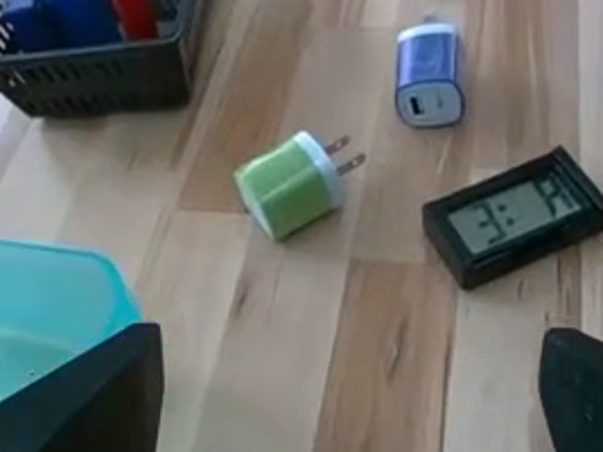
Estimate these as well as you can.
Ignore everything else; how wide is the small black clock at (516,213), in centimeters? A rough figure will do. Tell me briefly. The small black clock at (516,213) has a width of 4 cm.
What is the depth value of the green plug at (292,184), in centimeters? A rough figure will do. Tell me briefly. The green plug at (292,184) sits 29 cm from the camera.
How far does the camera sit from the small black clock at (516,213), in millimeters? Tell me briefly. In camera coordinates, the small black clock at (516,213) has a depth of 280 mm.
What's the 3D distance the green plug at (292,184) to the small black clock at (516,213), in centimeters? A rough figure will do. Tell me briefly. From the green plug at (292,184) to the small black clock at (516,213) it is 9 cm.
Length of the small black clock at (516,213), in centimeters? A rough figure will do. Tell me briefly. Measured along its longest side, the small black clock at (516,213) is about 6 cm.
